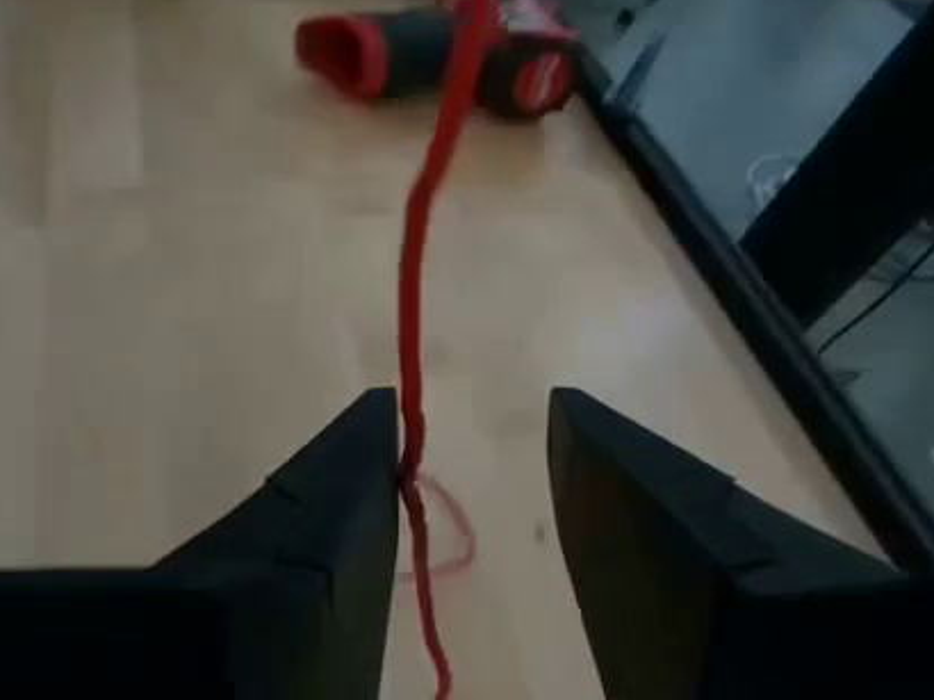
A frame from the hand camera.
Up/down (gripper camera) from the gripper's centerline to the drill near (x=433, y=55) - Up
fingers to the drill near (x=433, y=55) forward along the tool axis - 14.9 inches
